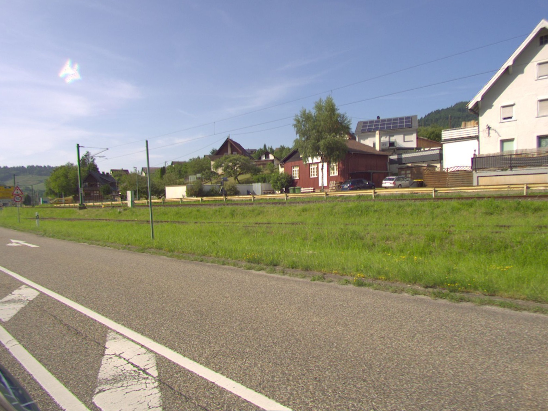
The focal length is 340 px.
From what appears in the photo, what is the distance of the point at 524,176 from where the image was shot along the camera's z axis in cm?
2407

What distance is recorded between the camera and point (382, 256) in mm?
7820

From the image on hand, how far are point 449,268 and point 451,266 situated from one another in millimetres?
625

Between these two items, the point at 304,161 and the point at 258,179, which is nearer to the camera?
the point at 304,161

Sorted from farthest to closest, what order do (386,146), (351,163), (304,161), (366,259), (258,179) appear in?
1. (258,179)
2. (386,146)
3. (304,161)
4. (351,163)
5. (366,259)

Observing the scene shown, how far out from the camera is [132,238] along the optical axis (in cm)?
1385

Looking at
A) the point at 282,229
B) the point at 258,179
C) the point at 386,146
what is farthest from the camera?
the point at 258,179

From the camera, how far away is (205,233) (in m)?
13.9

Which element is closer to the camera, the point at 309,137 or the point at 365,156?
the point at 309,137

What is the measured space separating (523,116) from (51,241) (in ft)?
108

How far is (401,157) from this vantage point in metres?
48.3

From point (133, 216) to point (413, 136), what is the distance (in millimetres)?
44912

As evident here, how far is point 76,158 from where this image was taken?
40880 mm

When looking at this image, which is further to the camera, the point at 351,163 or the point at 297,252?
the point at 351,163

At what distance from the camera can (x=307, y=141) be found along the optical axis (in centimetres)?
4020

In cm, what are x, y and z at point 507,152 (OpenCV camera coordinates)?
(1662, -367, 2446)

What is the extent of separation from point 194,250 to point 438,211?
958 cm

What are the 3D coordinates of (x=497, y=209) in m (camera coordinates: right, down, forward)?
(8.10, 0.13, 12.47)

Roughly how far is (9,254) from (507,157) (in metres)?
29.3

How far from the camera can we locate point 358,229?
10739 mm

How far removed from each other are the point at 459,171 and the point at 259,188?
36.5 metres

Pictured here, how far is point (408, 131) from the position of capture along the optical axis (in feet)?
181

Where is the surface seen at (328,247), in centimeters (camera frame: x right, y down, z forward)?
(153, 113, 956)
